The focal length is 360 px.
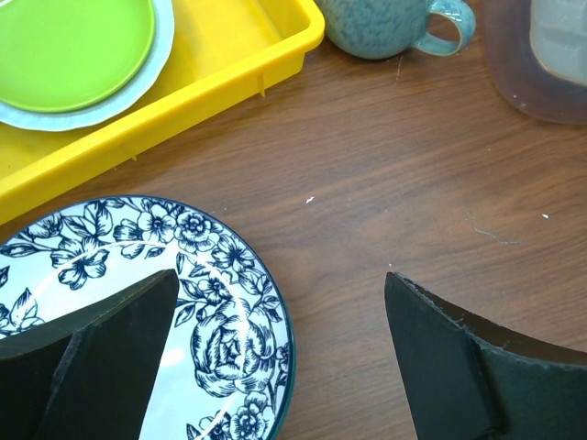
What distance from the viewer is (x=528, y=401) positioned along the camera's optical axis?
0.06m

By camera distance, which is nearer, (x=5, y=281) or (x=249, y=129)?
(x=5, y=281)

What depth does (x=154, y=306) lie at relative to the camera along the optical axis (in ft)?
0.41

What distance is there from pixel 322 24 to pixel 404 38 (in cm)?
7.5

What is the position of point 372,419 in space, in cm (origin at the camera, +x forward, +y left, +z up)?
(28.0, -5.8, -15.5)

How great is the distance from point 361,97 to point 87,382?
1.024 ft

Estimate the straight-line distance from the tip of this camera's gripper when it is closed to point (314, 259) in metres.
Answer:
0.15

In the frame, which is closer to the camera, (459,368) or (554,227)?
(459,368)

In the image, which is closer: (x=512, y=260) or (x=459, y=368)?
(x=459, y=368)

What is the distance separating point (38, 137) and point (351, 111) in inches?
10.87

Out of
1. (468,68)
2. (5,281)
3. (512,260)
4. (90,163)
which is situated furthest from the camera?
(468,68)

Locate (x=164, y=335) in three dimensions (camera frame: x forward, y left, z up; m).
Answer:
(0.134, 0.051, -0.042)

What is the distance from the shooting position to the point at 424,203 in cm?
31.5

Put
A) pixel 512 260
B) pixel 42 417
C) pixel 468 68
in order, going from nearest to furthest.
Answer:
1. pixel 42 417
2. pixel 512 260
3. pixel 468 68

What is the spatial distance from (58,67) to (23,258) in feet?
0.52

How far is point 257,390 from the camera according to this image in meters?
0.25

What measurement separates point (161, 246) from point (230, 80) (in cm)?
13.2

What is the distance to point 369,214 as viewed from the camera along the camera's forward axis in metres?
0.31

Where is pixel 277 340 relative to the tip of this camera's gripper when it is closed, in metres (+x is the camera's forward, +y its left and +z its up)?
(0.099, 0.007, -0.057)

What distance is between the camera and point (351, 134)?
1.066ft

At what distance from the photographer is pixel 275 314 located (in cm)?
24.8

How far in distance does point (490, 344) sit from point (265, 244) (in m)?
0.24

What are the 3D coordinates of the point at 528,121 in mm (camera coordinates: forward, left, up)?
(336, -218, 96)

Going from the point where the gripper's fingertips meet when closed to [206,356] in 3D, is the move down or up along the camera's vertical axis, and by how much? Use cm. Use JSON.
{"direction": "down", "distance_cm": 6.9}

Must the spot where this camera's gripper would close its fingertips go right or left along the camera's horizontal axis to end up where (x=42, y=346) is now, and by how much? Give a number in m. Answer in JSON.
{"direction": "left", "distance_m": 0.045}

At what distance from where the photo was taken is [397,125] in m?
0.33

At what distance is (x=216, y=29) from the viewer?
13.28 inches
